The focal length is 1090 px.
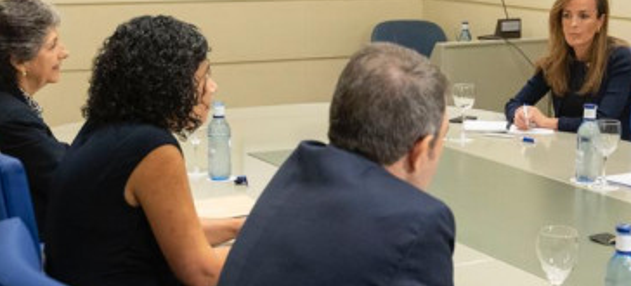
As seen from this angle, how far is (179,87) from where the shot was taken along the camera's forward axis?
2427mm

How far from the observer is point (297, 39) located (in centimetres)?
683

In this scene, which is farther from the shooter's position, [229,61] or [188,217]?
[229,61]

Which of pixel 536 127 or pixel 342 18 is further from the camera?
pixel 342 18

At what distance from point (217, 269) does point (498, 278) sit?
61cm

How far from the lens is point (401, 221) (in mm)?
1509

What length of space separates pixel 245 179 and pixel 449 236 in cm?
182

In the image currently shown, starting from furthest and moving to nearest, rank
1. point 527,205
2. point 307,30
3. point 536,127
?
point 307,30
point 536,127
point 527,205

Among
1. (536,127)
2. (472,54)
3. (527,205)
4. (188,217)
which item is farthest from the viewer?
(472,54)

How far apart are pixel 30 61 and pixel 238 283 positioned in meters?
1.94

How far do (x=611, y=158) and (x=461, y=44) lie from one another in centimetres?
228

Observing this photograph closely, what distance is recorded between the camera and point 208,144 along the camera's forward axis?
357cm

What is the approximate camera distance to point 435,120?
65.5 inches

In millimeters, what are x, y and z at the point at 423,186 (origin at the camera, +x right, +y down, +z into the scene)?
(173, 69, 1732)

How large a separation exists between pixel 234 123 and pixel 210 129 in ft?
2.73

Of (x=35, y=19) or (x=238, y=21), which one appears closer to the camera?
(x=35, y=19)

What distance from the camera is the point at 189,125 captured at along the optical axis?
2.51 metres

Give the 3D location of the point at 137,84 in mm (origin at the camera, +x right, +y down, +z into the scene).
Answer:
(-384, -128, 2392)

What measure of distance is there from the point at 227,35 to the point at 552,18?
2699 mm

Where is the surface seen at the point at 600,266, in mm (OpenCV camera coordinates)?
(643, 278, 2431)

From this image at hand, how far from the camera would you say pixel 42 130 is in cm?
312

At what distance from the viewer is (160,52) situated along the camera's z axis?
8.03 feet

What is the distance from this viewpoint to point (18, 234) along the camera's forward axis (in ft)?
5.56
